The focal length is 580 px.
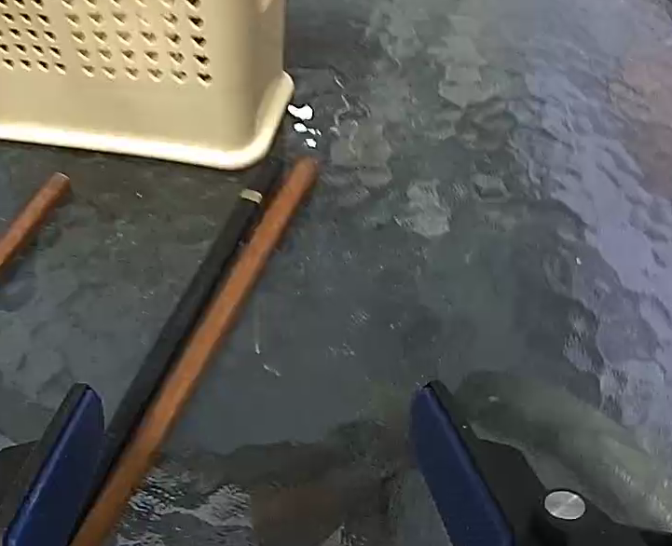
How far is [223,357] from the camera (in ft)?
0.528

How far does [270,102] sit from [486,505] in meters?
0.175

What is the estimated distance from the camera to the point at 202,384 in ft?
0.511

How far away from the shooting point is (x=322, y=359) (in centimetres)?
16.3

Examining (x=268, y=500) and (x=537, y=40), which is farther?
(x=537, y=40)

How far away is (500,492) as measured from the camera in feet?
0.268

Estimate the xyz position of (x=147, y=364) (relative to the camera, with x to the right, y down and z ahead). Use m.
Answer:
(-0.052, 0.026, 0.154)

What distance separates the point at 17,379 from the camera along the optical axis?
15.1cm

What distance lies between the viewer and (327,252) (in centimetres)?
18.6

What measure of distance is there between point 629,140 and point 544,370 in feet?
0.429

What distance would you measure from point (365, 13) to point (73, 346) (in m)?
0.225

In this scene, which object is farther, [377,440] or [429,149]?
[429,149]

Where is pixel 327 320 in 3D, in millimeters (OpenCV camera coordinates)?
(-2, 14, 171)

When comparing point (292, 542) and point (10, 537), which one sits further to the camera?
point (292, 542)

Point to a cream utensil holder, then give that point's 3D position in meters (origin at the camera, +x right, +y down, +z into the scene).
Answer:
(106, 13), at (-0.071, -0.083, 0.158)

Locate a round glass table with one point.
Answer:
(582, 162)

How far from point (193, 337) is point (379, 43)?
17.8 cm

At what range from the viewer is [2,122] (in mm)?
212

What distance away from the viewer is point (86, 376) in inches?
6.05
